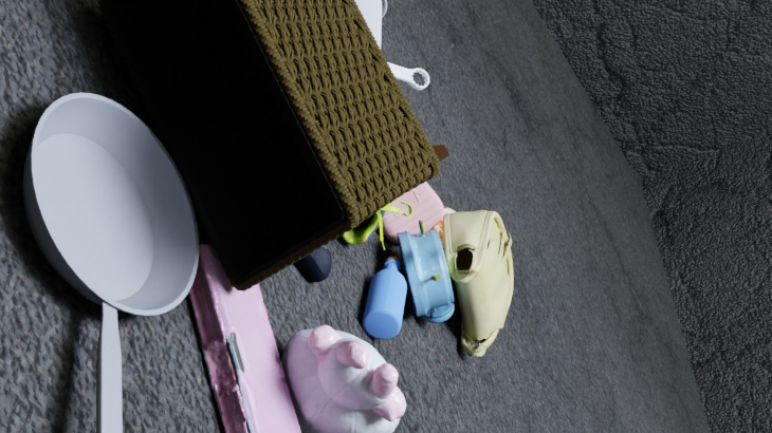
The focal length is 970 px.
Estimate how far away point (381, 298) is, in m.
1.216
